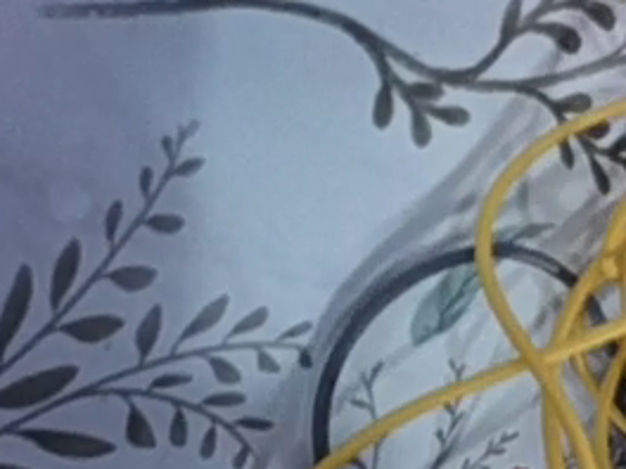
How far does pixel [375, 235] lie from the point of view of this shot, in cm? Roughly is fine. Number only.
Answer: 9
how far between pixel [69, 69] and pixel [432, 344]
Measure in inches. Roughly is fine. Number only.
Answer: 2
